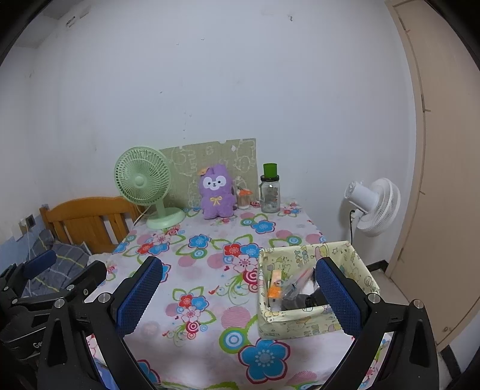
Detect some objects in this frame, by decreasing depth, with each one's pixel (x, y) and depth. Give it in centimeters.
1. green patterned board: [239, 156], 77.3 cm
2. purple plush toy: [215, 186], 71.3 cm
3. glass jar: [269, 187], 68.4 cm
4. white fan: [377, 205], 65.2 cm
5. green desk fan: [142, 175], 54.9 cm
6. clear plastic bag: [295, 283], 28.1 cm
7. yellow fabric storage box: [289, 324], 22.0 cm

